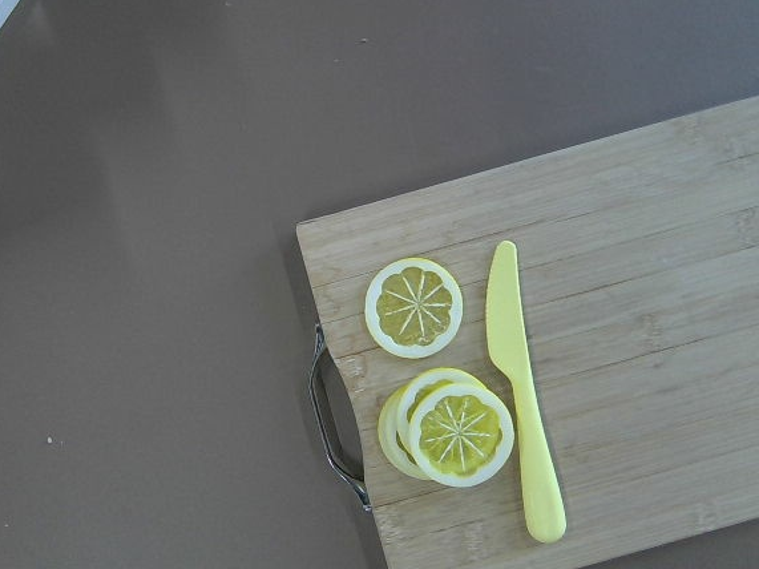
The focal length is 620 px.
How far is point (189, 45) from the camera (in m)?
0.40
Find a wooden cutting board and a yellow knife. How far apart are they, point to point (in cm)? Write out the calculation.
Wooden cutting board: pixel (633, 226), depth ≈ 36.8 cm
Yellow knife: pixel (503, 315), depth ≈ 36.3 cm
Difference in the image plane ≈ 9.5 cm
Depth difference = 36.8 - 36.3 = 0.5 cm
Distance = sqrt(difference in the image plane^2 + depth difference^2) = sqrt(9.5^2 + 0.5^2) = 9.5 cm
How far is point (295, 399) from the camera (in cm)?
38.0
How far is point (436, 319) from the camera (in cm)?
36.4
